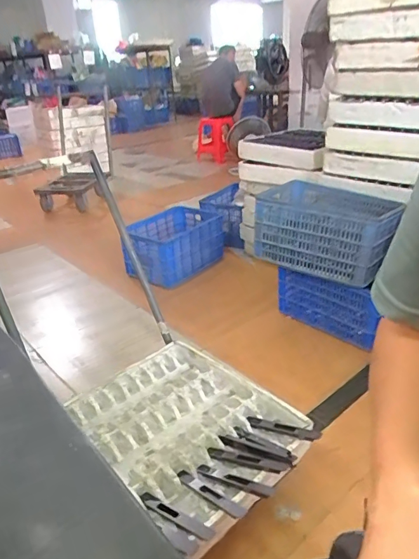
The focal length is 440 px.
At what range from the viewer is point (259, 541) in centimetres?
99.9

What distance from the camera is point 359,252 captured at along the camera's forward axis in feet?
4.833

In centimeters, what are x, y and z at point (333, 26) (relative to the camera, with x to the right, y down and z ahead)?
(45.4, -92.6, 159.5)

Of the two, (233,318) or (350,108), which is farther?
(233,318)

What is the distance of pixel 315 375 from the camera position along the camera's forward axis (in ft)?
4.836

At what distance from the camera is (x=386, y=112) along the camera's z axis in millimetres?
1588

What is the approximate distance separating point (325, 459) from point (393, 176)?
1046mm

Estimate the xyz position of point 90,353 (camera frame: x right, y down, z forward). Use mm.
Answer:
(-467, 290, 1711)

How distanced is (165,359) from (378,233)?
81.7 cm

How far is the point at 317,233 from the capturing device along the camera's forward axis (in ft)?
5.107

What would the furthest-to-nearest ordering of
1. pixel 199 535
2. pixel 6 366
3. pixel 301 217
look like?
pixel 301 217 → pixel 199 535 → pixel 6 366

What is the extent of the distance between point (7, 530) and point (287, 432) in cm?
82.1

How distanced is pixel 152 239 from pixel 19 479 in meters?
1.867

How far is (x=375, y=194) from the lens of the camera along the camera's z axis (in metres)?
1.612

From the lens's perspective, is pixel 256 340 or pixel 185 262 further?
pixel 185 262

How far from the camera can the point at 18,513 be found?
321mm

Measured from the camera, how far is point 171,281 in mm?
2040

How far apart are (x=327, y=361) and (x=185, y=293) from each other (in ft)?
2.430

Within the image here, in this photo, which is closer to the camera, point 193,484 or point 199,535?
point 199,535

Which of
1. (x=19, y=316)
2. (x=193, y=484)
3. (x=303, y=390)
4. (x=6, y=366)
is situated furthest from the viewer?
(x=19, y=316)

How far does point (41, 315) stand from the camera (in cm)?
184.8

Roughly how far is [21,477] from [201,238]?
1.780 metres

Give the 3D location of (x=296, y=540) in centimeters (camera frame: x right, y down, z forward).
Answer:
(20.0, 60.0, 100.4)
